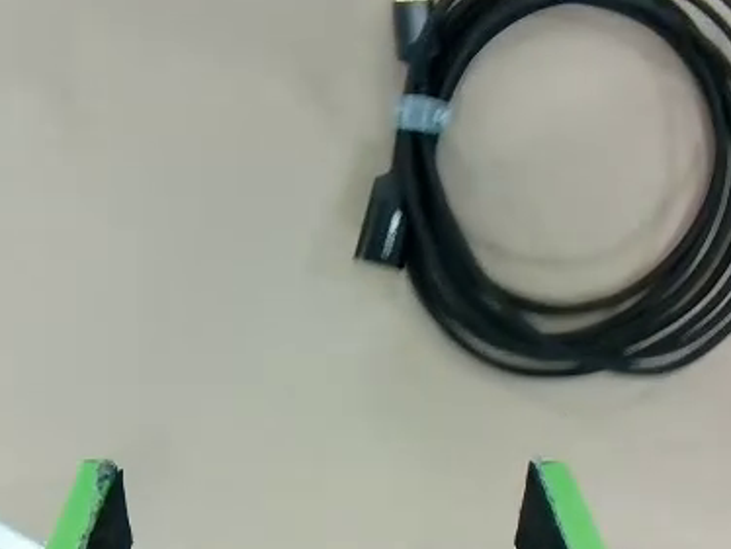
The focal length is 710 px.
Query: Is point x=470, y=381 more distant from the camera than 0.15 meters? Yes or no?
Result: yes
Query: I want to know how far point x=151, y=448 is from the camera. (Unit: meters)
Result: About 0.281 meters from the camera.
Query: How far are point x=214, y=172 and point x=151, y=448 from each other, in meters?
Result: Just about 0.119 meters.
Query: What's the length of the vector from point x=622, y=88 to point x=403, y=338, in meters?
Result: approx 0.127 meters
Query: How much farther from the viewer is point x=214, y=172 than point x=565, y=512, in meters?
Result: By about 0.139 meters.
